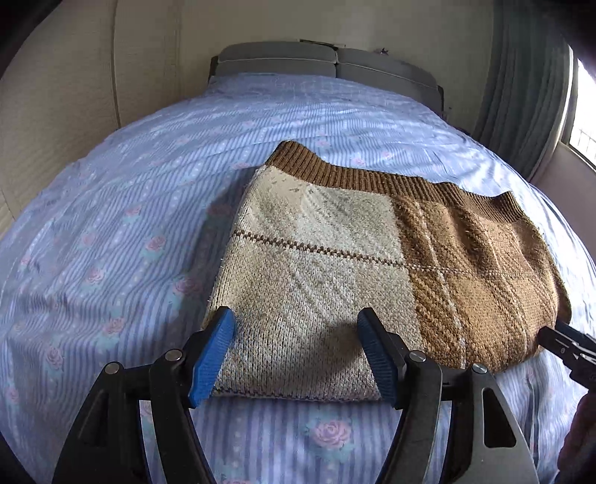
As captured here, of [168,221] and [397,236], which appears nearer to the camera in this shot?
[397,236]

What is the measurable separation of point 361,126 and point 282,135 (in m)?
0.219

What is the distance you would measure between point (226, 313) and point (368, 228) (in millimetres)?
122

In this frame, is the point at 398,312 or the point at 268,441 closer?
the point at 268,441

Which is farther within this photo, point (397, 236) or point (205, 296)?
point (397, 236)

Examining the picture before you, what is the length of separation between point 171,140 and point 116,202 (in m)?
0.206

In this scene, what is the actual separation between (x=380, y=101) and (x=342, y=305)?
1295mm

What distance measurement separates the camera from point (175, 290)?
14.4 cm

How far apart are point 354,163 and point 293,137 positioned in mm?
119

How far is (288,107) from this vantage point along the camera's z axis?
1.779 feet

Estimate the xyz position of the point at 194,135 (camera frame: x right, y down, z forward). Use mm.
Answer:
(-190, -221, 362)

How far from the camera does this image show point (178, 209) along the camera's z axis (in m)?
0.204

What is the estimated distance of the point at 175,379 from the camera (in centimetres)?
5.9

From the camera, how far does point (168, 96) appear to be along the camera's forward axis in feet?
4.680

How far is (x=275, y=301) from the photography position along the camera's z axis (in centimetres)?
12.3

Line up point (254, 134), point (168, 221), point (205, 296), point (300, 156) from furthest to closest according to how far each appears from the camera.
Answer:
point (254, 134)
point (300, 156)
point (168, 221)
point (205, 296)

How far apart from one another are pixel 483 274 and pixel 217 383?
208mm

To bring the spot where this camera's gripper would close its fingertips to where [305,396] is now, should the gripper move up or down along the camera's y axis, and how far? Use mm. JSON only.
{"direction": "down", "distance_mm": 36}

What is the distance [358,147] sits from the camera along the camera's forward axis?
0.324 m

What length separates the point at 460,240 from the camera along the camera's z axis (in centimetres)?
17.1

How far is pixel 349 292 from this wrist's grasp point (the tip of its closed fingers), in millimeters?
35

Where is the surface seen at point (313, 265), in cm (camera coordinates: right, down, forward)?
(1.2, 0.8, 14.2)

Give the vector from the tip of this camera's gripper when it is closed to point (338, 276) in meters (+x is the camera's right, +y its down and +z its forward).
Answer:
(0.027, -0.020, 0.008)

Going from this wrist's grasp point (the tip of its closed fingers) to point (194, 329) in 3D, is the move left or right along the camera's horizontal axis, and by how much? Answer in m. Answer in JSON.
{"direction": "left", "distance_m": 0.062}

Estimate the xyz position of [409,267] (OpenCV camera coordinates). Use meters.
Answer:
(0.081, 0.010, 0.148)

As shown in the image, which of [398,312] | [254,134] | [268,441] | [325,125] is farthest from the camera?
[325,125]

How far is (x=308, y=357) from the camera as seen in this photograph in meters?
0.106
